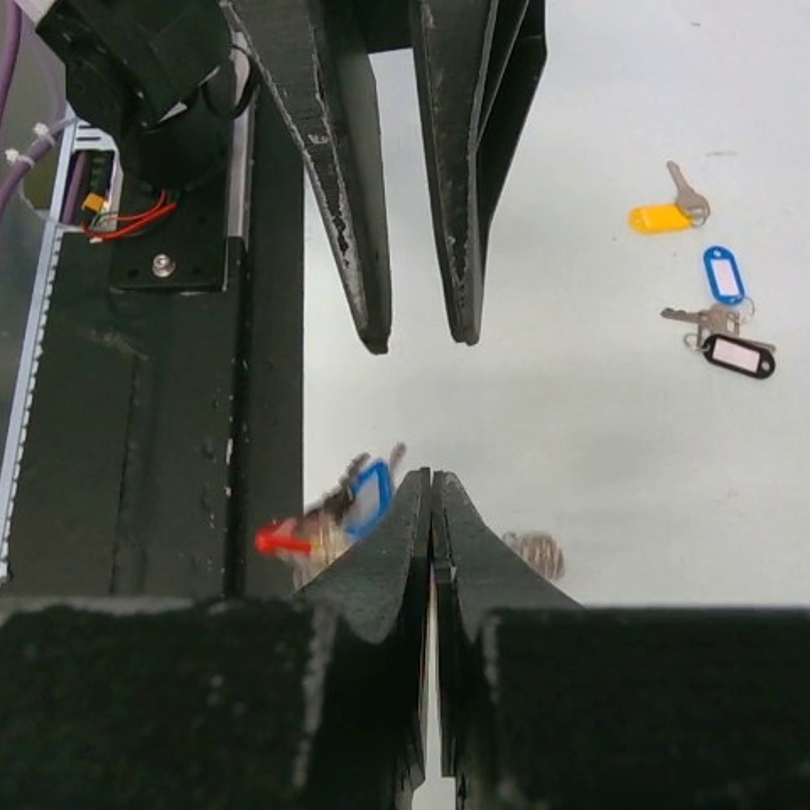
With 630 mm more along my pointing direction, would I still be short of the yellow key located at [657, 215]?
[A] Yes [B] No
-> B
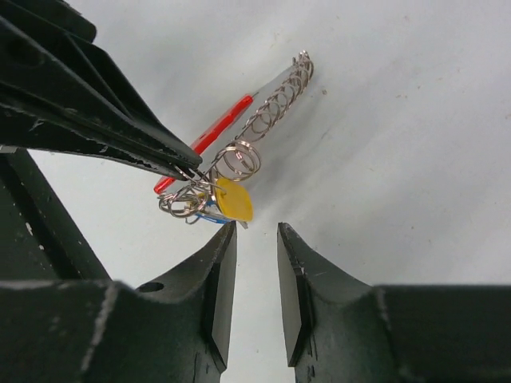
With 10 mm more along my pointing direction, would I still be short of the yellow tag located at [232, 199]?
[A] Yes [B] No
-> A
